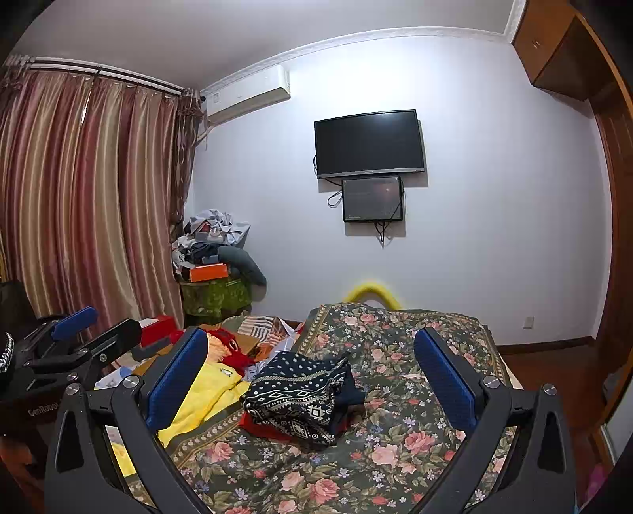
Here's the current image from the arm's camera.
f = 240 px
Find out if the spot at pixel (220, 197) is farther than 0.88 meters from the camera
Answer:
Yes
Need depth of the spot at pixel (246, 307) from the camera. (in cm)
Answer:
Approximately 204.6 centimeters
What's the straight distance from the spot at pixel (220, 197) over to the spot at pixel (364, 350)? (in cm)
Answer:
Approximately 187.9 centimeters
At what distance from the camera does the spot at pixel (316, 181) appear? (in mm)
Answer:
Approximately 1699 millimeters
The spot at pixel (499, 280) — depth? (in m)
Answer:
Approximately 1.278 meters
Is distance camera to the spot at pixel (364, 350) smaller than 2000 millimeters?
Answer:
Yes
